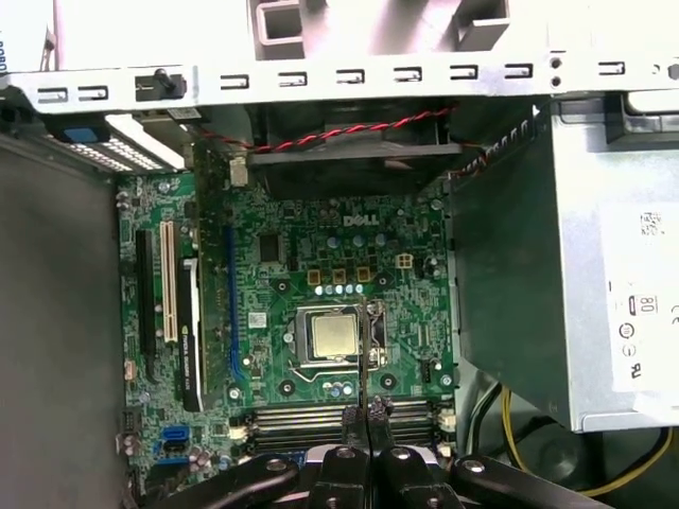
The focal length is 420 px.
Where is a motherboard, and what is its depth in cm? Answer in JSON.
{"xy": [262, 301], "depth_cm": 31.3}
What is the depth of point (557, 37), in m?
0.335
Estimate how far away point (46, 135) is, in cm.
21.7
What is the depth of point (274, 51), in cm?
29.7
